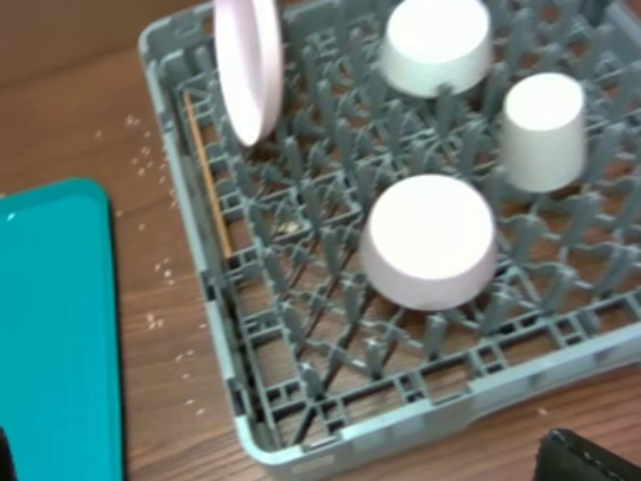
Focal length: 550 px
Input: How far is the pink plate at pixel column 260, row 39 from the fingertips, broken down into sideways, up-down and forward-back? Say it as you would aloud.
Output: Thirteen millimetres to the left, then forty-six millimetres up, then four hundred twenty-two millimetres forward
